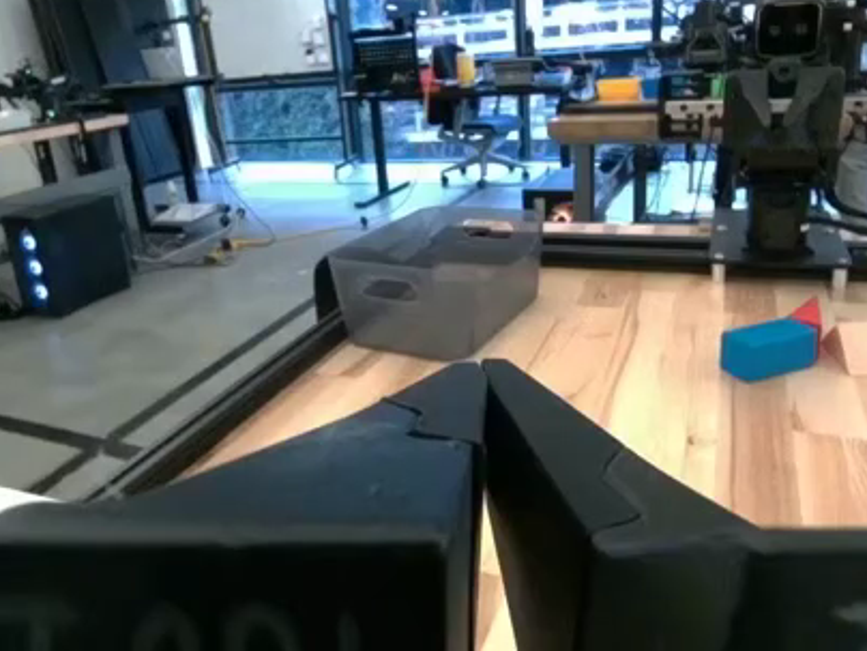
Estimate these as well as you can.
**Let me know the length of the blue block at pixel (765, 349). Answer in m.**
0.073 m

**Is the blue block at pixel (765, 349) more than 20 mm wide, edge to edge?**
yes

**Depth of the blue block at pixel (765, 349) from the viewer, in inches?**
19.8 in

